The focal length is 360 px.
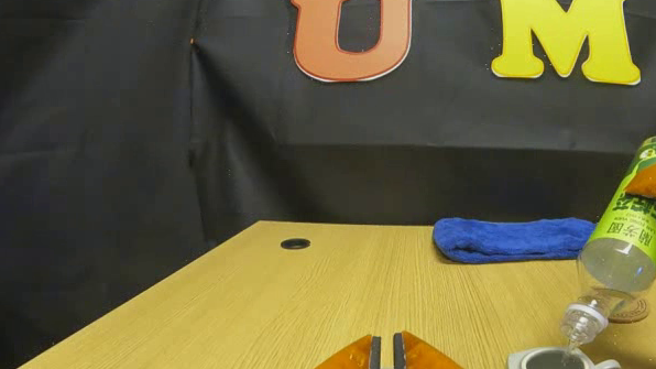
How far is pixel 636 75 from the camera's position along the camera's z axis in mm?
485

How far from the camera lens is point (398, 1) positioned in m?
0.666

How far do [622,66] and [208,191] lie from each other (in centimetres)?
99.3

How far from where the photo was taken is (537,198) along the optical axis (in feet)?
1.980

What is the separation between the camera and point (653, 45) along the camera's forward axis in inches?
17.85

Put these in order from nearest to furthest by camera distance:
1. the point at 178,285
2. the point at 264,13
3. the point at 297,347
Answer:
the point at 297,347 < the point at 178,285 < the point at 264,13

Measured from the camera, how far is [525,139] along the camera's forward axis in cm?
58.8

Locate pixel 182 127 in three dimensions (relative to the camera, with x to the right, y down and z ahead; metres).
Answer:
(-0.356, -0.156, 0.791)

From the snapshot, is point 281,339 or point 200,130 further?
point 200,130

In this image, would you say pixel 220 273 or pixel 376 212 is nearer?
pixel 220 273

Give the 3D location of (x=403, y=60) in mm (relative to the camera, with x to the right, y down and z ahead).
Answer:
(146, -292, 669)

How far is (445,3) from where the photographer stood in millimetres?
630

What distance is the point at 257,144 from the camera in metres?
0.793

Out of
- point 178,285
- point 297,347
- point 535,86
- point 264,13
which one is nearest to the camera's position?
point 297,347

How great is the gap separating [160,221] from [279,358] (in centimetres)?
59.7

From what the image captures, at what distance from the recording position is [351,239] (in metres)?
0.619

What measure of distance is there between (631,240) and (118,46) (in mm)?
891

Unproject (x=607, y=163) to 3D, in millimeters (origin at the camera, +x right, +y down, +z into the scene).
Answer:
(549, -54, 538)

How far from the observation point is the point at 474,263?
467mm

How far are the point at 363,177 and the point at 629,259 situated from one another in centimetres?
58.3

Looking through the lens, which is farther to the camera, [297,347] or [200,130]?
[200,130]

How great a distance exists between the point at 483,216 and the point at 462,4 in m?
0.512

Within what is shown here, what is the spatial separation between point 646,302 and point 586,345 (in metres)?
0.135
